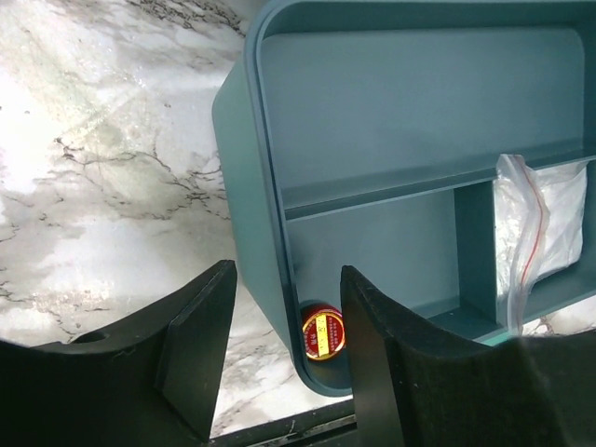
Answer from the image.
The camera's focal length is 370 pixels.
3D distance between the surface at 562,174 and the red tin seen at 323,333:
164 millimetres
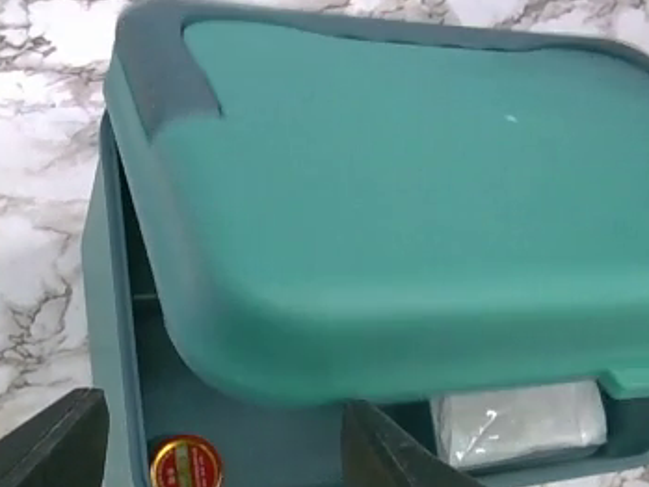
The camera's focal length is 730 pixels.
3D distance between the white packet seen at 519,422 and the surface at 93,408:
191 millimetres
